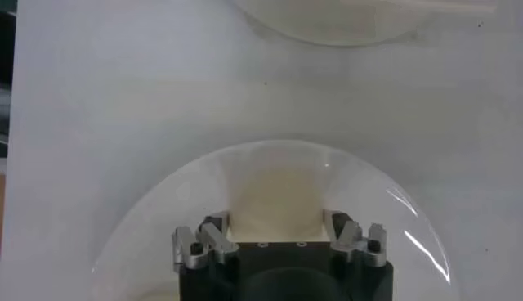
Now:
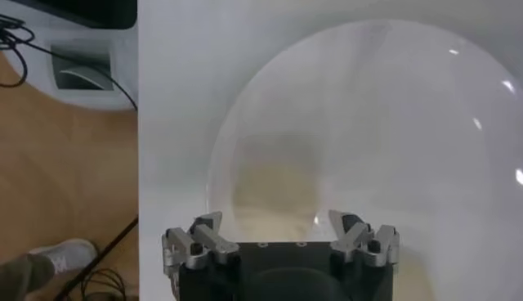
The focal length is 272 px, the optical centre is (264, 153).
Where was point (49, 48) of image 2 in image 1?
out of view
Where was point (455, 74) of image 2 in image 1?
[349, 185]
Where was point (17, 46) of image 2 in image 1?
out of view
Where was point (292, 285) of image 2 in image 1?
on the gripper
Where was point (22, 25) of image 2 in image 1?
out of view
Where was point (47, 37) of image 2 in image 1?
out of view
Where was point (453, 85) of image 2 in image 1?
[348, 196]
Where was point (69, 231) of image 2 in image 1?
out of view
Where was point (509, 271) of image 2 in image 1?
out of view
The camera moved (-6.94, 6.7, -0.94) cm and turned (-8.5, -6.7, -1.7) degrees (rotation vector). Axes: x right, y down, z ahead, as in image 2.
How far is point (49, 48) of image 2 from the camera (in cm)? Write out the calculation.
Match in image 1: out of view, so can't triangulate
Estimated depth ≈ 74.0 cm
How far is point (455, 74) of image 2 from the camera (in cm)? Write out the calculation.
Match in image 1: (349, 185)
Lens distortion: small
Without the rotation = (349, 185) rotated by (8.5, 6.7, 1.7) degrees = (384, 148)
Shift in y = 148 - 74 = 74 px
Pixels from centre = 148 - 153 = -5 px
Depth = (focal length * move down - pixels from centre * move ahead) / shift = (272 * 6.7 - (-5) * (-0.94)) / 74 = (1822.4 - 4.7) / 74 = 1817.7 / 74 = 24.6 cm
